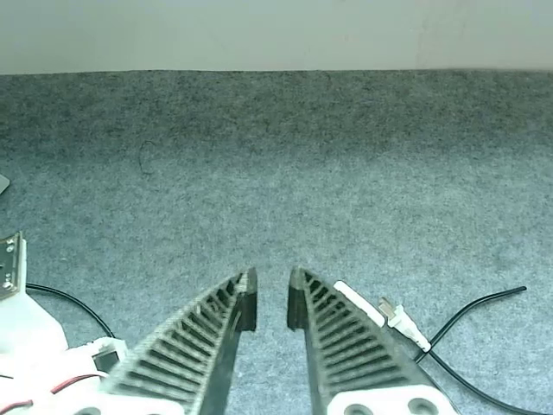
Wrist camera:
Question: Give me the range from the camera to the spot at x=82, y=366.
Answer: 20.7 centimeters.

Question: what is distance of the spot at x=149, y=126 to the camera
Answer: 37.8 centimeters.

Question: Measure how far the spot at x=472, y=181 and the spot at x=149, y=126 are from each other.
Answer: 31.6 centimeters.

Question: What's the distance from my viewpoint to the spot at x=91, y=376?
Answer: 20.6 centimeters.

Question: Estimate depth: the spot at x=333, y=220.
Answer: 35.6 centimeters.

Question: How far from the spot at x=255, y=105 is the spot at x=82, y=366?
Answer: 27.3 centimeters.

Question: If I'm looking through this camera, how far away is the spot at x=255, y=105?
Answer: 39.2 centimeters.

